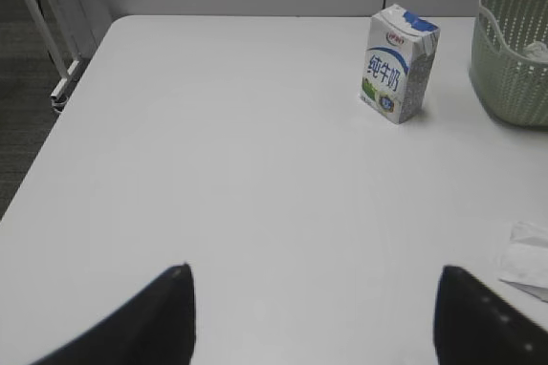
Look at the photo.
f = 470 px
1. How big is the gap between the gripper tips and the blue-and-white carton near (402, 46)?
The gap between the jaw tips and the blue-and-white carton near (402, 46) is about 15 inches.
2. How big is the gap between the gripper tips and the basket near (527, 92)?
The gap between the jaw tips and the basket near (527, 92) is about 17 inches.
